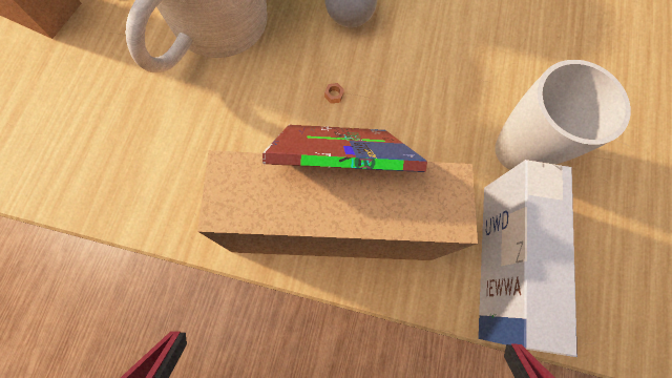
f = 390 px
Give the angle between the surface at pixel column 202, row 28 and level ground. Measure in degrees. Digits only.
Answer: 86
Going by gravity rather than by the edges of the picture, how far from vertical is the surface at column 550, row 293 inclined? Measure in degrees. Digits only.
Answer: 90
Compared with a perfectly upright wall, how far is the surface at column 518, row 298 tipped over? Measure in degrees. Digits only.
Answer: 0
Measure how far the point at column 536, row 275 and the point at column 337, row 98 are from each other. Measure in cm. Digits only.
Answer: 17.3
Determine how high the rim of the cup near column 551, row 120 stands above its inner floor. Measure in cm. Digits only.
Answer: 6.6
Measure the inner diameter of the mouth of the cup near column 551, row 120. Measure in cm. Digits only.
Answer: 4.7
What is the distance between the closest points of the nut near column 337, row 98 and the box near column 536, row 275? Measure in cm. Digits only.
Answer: 12.2
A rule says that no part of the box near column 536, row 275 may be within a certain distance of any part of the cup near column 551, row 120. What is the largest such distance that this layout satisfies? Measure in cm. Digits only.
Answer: 0.7
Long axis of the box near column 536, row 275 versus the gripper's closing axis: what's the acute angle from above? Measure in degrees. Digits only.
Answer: 83
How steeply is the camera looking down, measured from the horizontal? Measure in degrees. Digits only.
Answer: 73
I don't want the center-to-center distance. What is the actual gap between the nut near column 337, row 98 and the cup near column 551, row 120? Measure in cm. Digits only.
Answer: 11.5
